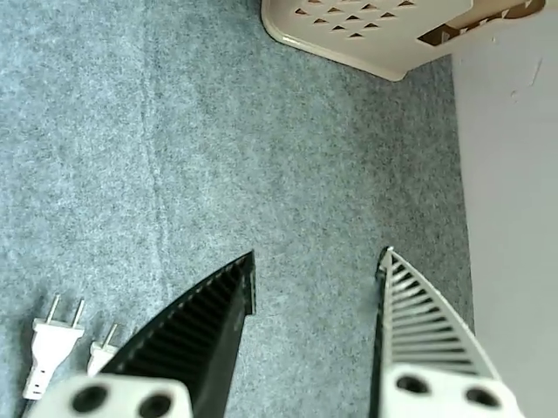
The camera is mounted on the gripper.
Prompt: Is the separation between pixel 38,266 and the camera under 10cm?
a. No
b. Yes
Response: a

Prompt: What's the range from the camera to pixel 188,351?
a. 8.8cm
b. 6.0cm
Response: a

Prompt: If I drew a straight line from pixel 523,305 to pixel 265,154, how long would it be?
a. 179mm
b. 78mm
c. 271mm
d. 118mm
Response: c

